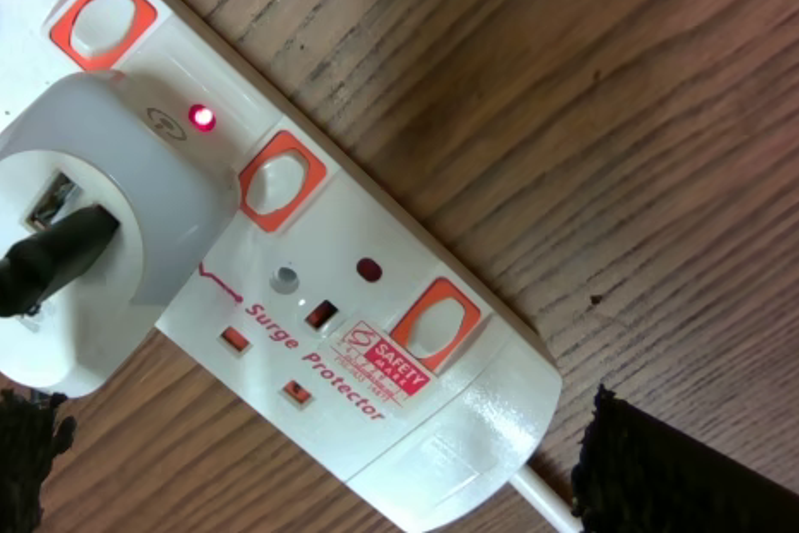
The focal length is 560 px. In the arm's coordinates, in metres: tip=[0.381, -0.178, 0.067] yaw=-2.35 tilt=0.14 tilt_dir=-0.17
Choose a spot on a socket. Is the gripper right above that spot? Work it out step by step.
Socket: at (343, 311)
Going straight down, the gripper lands at: (336, 305)
Error right in the picture ≈ 0.001 m
Error up in the picture ≈ -0.001 m
Picture right, in the arm's axes = (cos(yaw), sin(yaw)) = (cos(-2.35), sin(-2.35)) = (-0.703, -0.711)
Picture up, in the arm's axes = (-sin(yaw), cos(yaw)) = (0.711, -0.703)
Move = error right * picture right + error up * picture up = 0.001 * (-0.703, -0.711) + (-0.001) * (0.711, -0.703) = (-0.001, 0.000) m
Goal = tip + move = (0.381, -0.178) + (-0.001, 0.000) = (0.380, -0.178) m
Length of the move = sqrt((-0.001)^2 + 0.000^2) = 0.001 m
Lined up (within 0.02 m)? 0.001 < 0.02, so yes
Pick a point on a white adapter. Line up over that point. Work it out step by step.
White adapter: at (146, 165)
Going straight down, the gripper lands at: (336, 305)
Error right in the picture ≈ -0.033 m
Error up in the picture ≈ 0.041 m
Picture right, in the arm's axes = (cos(yaw), sin(yaw)) = (cos(-2.35), sin(-2.35)) = (-0.703, -0.711)
Picture up, in the arm's axes = (-sin(yaw), cos(yaw)) = (0.711, -0.703)
Move = error right * picture right + error up * picture up = -0.033 * (-0.703, -0.711) + 0.041 * (0.711, -0.703) = (0.052, -0.005) m
Goal = tip + move = (0.381, -0.178) + (0.052, -0.005) = (0.433, -0.183) m
Length of the move = sqrt(0.052^2 + (-0.005)^2) = 0.052 m
Lined up already (within 0.02 m)? 0.052 >= 0.02, so no
